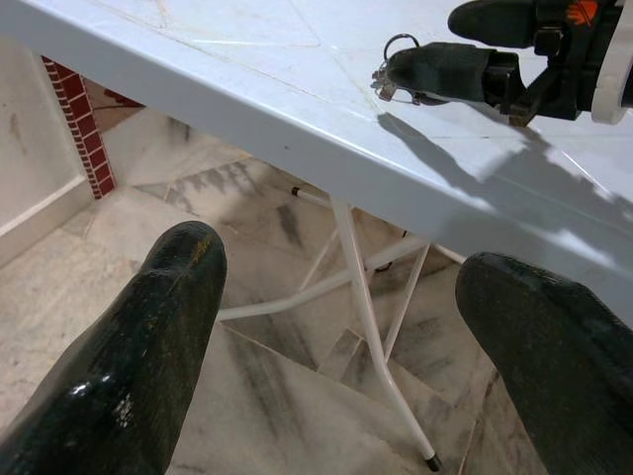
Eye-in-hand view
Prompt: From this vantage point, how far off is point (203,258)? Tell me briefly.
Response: Looks like 3.4 inches.

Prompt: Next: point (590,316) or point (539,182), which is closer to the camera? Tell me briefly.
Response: Point (590,316) is nearer.

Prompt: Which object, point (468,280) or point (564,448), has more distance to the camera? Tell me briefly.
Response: Looks like point (468,280).

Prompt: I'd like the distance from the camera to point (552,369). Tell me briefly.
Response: 2.7 inches from the camera.

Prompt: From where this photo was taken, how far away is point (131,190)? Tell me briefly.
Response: Approximately 42.5 inches.

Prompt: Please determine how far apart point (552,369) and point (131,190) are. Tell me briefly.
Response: My estimate is 45.5 inches.

